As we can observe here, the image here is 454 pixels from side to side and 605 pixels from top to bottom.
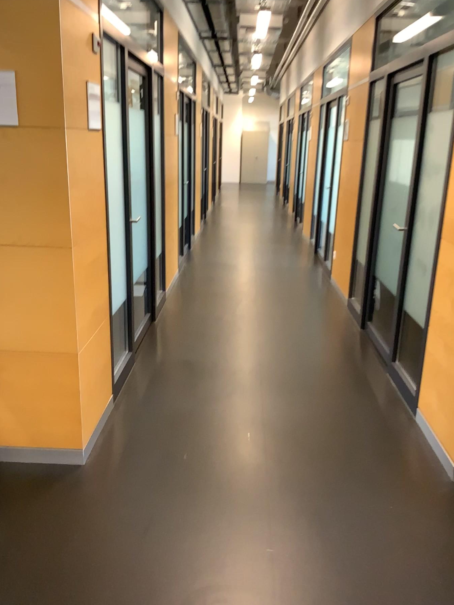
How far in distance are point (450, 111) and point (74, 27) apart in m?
1.92

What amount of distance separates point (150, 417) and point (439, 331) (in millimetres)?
1665

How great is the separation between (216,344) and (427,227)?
1837 millimetres

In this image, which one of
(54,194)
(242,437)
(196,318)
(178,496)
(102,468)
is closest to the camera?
(54,194)

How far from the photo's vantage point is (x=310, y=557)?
2.11 metres

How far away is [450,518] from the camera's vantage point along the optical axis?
236 centimetres

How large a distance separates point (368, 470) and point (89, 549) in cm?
136

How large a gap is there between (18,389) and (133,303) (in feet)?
4.43

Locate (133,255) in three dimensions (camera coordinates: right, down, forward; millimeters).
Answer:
(-647, -324, 3722)

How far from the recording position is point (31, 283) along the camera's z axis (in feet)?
7.94

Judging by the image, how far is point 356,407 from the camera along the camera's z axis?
130 inches

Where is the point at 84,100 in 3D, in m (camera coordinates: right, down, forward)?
(-0.64, -0.91, 2.41)

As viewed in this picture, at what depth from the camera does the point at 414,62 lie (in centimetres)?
337

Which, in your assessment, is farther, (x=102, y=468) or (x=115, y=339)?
(x=115, y=339)

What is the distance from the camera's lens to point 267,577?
2.01m

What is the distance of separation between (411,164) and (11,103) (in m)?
2.20

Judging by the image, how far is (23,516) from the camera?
2.29m

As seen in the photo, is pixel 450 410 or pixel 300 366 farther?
pixel 300 366

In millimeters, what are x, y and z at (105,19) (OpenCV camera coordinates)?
(-659, -1529, 2896)

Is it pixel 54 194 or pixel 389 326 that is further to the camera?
pixel 389 326

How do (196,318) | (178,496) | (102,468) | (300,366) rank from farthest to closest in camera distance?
(196,318)
(300,366)
(102,468)
(178,496)

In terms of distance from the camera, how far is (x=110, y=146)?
3.26 metres

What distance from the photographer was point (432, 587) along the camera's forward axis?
200 cm
